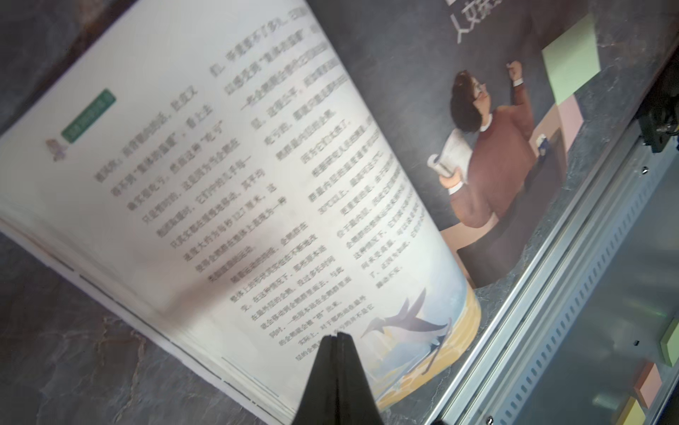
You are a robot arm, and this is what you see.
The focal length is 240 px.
Measured sideways from the fingers, the position of the green sticky note at column 571, row 54 is 22.6 centimetres to the right.
Taken left-right from the claw, the printed page at column 201, row 170 is located 6.4 centimetres to the left.
The forward distance from the fingertips along the gripper's axis to the green sticky note at column 571, row 54 is 20.5 centimetres.
Counting only the direction the gripper points, the printed page at column 201, row 170 is ahead of the jaw tips by 4.5 centimetres.
